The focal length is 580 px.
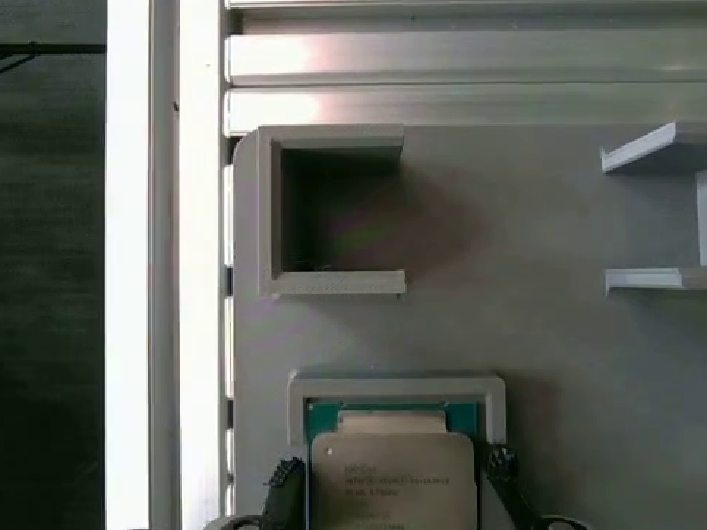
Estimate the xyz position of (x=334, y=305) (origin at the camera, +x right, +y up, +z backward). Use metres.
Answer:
(-0.006, -0.012, -0.170)

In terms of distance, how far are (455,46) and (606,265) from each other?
0.262ft

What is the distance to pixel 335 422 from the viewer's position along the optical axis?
15.7 cm

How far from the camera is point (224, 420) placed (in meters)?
0.176

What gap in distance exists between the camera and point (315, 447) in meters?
0.154

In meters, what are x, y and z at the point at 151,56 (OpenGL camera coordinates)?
(-0.063, 0.065, -0.177)

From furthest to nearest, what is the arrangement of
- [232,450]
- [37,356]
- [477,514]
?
[37,356]
[232,450]
[477,514]

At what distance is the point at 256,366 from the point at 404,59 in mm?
103

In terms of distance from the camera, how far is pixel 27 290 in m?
1.030

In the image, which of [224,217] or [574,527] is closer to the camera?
[574,527]

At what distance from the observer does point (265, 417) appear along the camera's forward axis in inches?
6.69

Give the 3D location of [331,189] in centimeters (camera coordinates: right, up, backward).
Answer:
(-0.6, 2.2, -17.1)

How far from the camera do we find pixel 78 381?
102.5cm

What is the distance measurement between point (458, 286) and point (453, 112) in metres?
0.053

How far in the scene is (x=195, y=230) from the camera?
0.178 metres

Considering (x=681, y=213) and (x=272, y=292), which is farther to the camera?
(x=681, y=213)

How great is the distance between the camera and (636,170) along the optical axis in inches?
6.40

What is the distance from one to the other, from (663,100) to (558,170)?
4.2 centimetres

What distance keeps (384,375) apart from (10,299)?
1064 millimetres

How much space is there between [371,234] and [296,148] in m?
0.044

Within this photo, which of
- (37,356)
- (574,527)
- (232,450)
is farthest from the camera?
(37,356)

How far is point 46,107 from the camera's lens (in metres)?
1.035

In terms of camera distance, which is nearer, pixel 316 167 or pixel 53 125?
pixel 316 167
